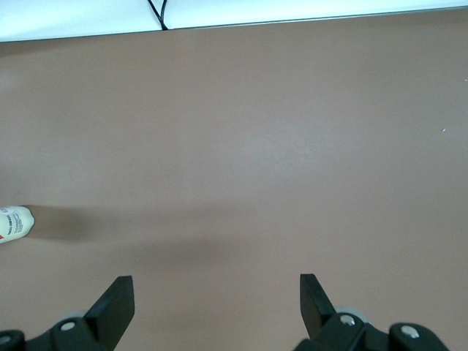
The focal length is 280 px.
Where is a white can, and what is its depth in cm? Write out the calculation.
Pixel: (17, 219)
Opposite edges: (17, 206), (17, 238)
Span in the image = 238 − 206 = 32 px
Real span ≈ 6.4 cm
Distance = focal length × real span / span in the image = 280 × 6.4 / 32 = 56.0 cm
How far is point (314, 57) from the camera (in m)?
0.618
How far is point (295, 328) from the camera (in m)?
0.627
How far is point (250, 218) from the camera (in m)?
0.626
